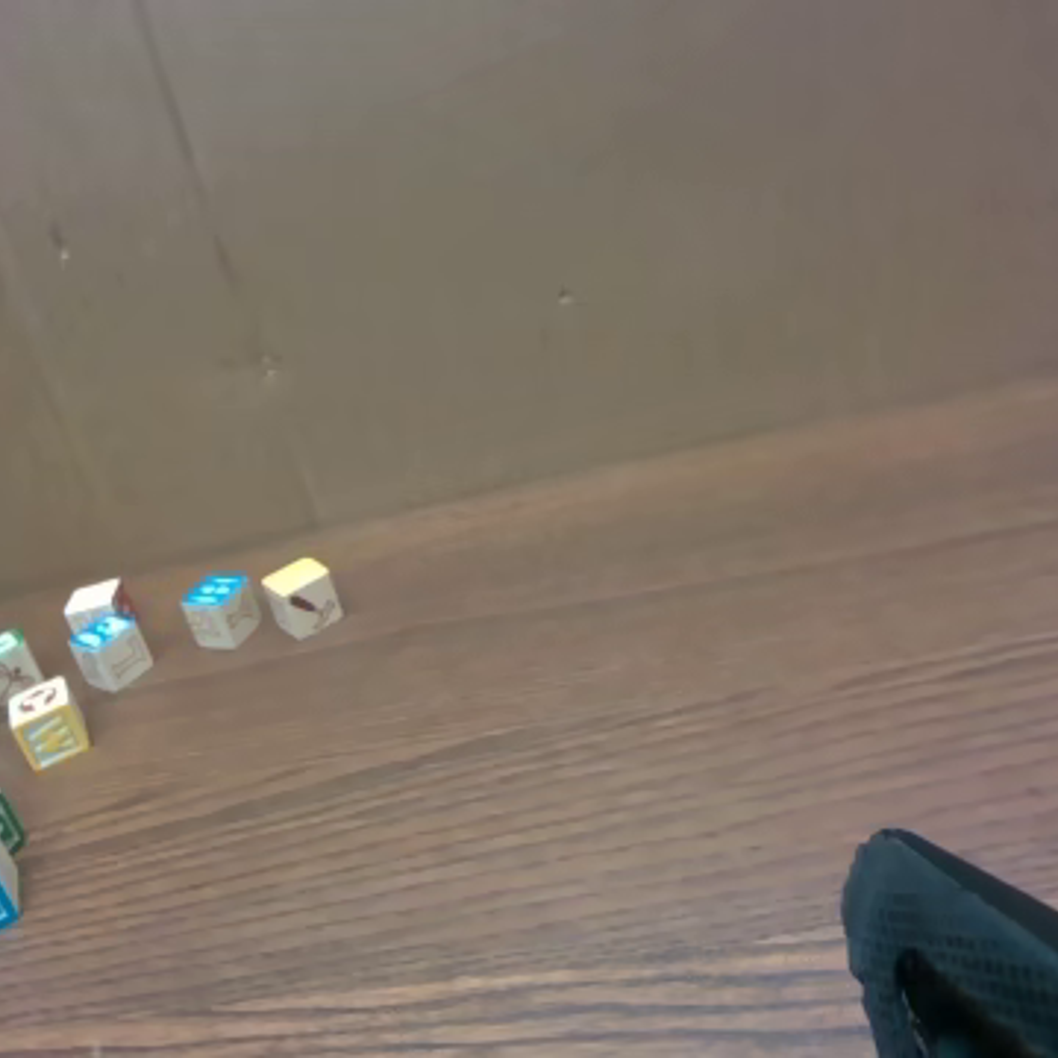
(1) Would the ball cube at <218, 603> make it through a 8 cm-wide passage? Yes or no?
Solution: yes
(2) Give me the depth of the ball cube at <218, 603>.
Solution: roughly 0.527 m
